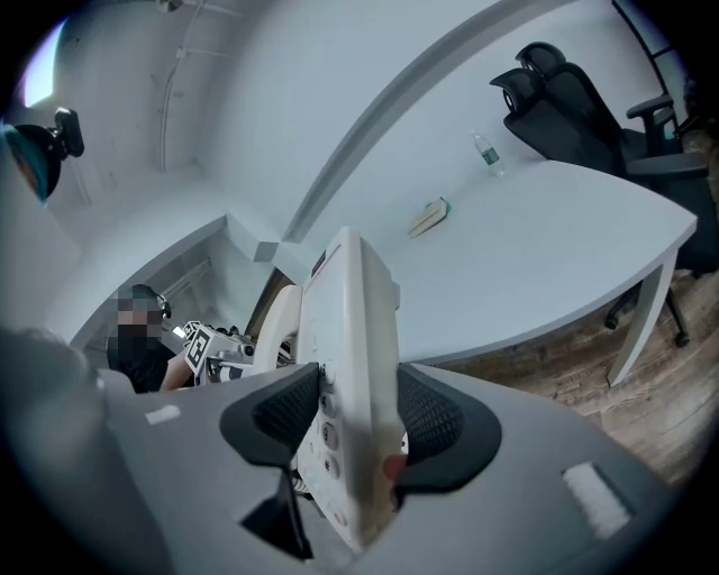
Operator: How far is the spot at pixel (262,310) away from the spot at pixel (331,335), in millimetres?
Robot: 3692 mm
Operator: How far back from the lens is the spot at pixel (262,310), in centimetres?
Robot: 317.4 cm
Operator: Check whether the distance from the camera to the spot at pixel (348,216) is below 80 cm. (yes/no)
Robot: no
